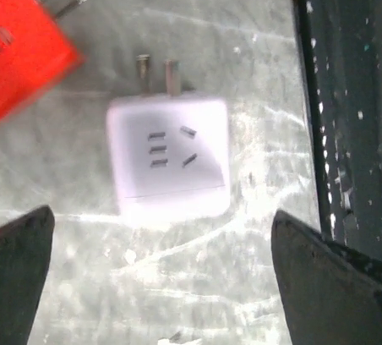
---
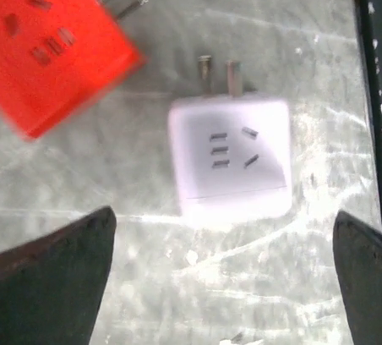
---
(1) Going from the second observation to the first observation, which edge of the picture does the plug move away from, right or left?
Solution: right
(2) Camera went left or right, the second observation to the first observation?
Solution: right
